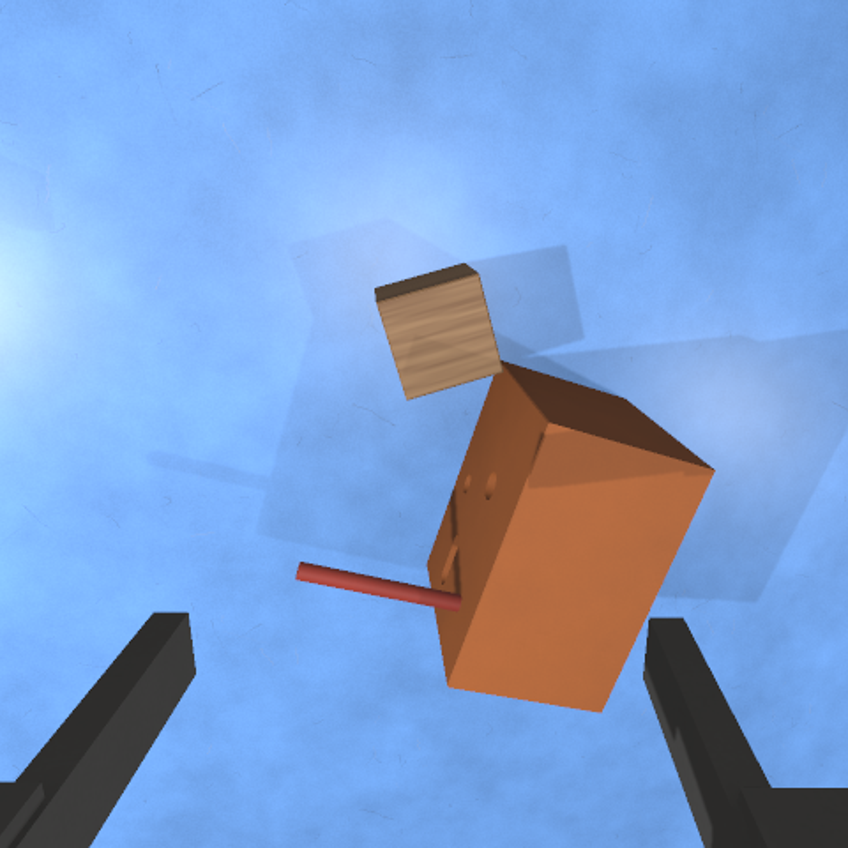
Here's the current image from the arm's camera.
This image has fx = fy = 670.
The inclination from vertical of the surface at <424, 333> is 90 degrees.
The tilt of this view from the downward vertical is 20 degrees.
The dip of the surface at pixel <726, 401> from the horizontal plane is 0 degrees.
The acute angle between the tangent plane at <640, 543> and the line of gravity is 90 degrees.
